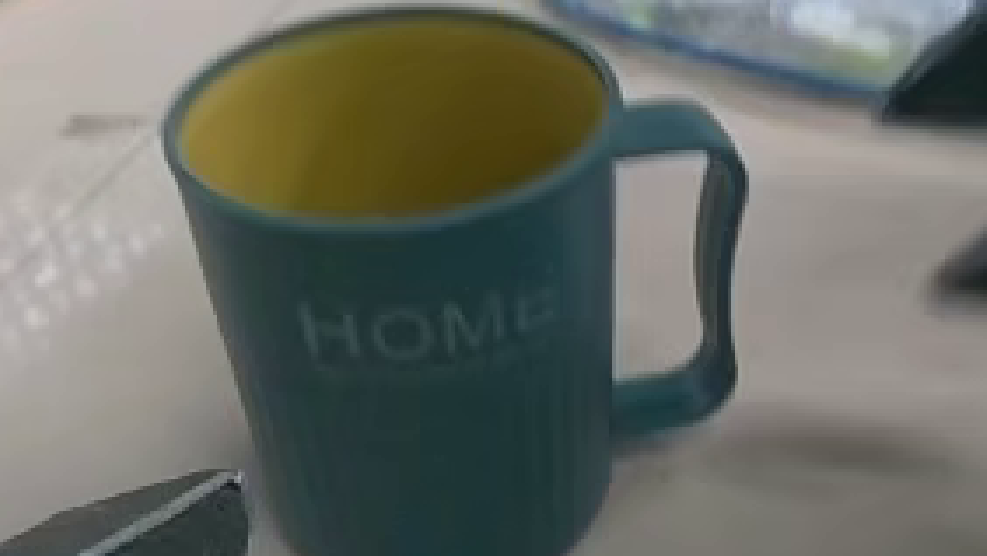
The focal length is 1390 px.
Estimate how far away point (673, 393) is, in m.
0.289
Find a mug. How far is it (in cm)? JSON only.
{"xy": [425, 305], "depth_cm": 22.4}
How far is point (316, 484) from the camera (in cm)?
25.4
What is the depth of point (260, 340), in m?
0.237
